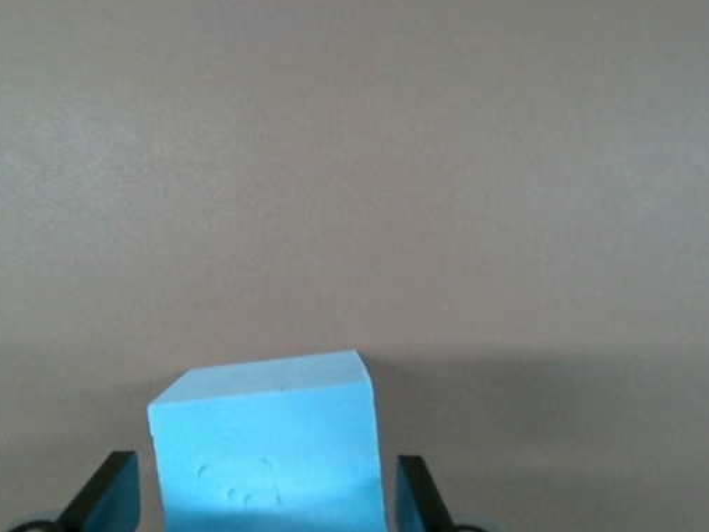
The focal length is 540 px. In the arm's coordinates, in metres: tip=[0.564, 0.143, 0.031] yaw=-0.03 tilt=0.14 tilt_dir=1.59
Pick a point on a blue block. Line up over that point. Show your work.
Blue block: at (268, 485)
Going straight down, the gripper lands at: (270, 475)
Offset right in the image ≈ 0.001 m
Offset up in the image ≈ 0.006 m
Image right, in the arm's axes = (cos(yaw), sin(yaw)) = (cos(-0.03), sin(-0.03)) = (1.000, -0.030)
Image up, in the arm's axes = (-sin(yaw), cos(yaw)) = (0.030, 1.000)
Move = offset right × image right + offset up × image up = 0.001 × (1.000, -0.030) + 0.006 × (0.030, 1.000) = (0.001, 0.006) m
Goal = tip + move = (0.564, 0.143) + (0.001, 0.006) = (0.565, 0.149) m
Distance to move = √(0.001² + 0.006²) = 0.006 m
Lined up before moving (within 0.02 m)? 0.006 < 0.02, so yes
